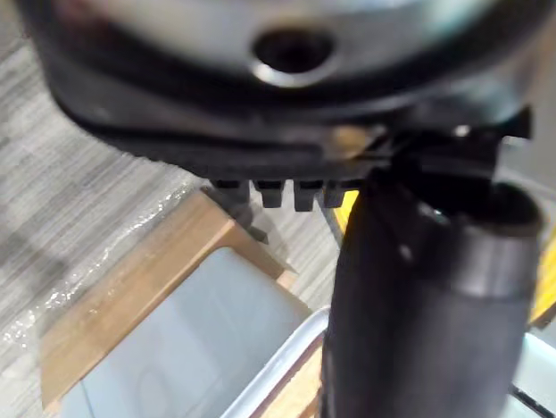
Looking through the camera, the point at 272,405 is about 40.8 cm away.
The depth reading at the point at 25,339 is 74.1 cm.
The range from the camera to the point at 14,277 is 65.8 cm.
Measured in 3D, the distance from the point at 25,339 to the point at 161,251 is 48.3 cm.
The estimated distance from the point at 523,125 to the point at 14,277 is 93.2 cm.
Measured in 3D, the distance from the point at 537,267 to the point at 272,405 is 47.6 cm.
